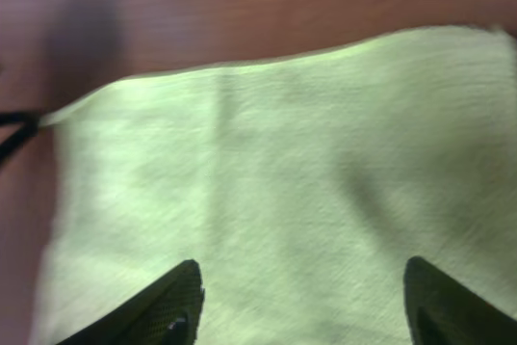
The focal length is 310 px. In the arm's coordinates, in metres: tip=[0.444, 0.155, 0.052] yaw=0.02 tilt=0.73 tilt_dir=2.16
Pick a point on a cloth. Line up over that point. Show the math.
Cloth: pixel (305, 168)
Going straight down, the gripper lands at: (354, 262)
Error right in the picture ~ -0.025 m
Error up in the picture ~ 0.048 m
Picture right, in the arm's axes = (cos(yaw), sin(yaw)) = (cos(0.02), sin(0.02)) = (1.000, 0.020)
Picture up, in the arm's axes = (-sin(yaw), cos(yaw)) = (-0.020, 1.000)
Move = error right * picture right + error up * picture up = -0.025 * (1.000, 0.020) + 0.048 * (-0.020, 1.000) = (-0.026, 0.048) m
New position = tip + move = (0.444, 0.155) + (-0.026, 0.048) = (0.418, 0.203) m
Distance to move = sqrt((-0.026)**2 + 0.048**2) = 0.055 m
Lined up before moving (within 0.02 m)? 0.055 >= 0.02, so no
